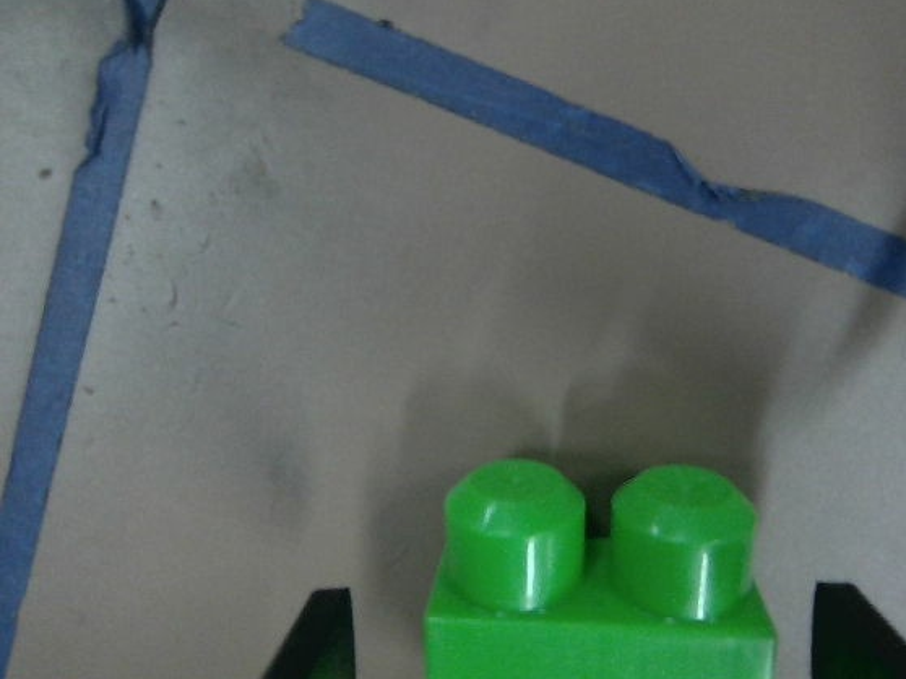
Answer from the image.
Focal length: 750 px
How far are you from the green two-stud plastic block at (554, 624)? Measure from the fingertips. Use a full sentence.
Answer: The Euclidean distance from the gripper fingertips to the green two-stud plastic block at (554, 624) is 2.8 cm.
